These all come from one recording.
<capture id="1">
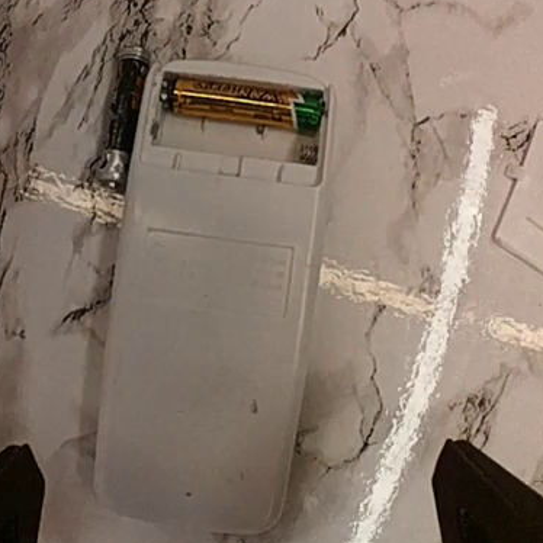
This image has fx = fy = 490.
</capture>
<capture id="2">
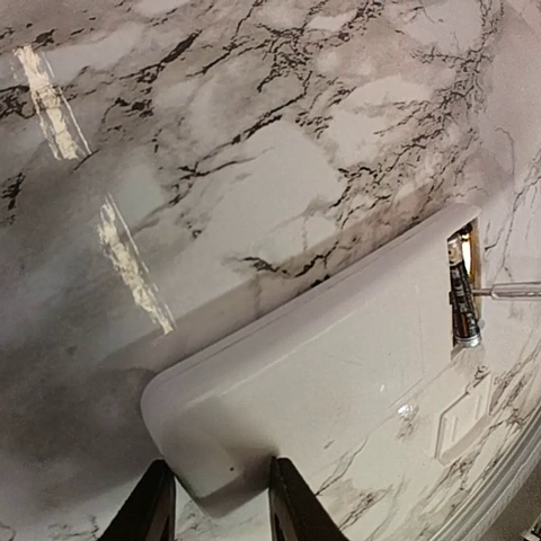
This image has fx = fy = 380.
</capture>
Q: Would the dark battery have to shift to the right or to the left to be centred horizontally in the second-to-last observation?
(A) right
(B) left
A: A
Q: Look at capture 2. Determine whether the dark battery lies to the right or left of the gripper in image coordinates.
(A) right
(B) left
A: A
